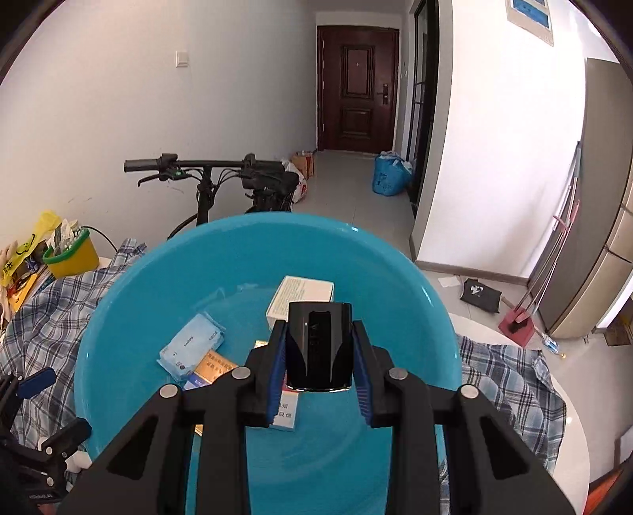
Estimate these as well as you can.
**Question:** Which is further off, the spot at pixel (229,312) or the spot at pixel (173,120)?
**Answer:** the spot at pixel (173,120)

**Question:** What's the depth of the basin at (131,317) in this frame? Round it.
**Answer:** around 21 centimetres

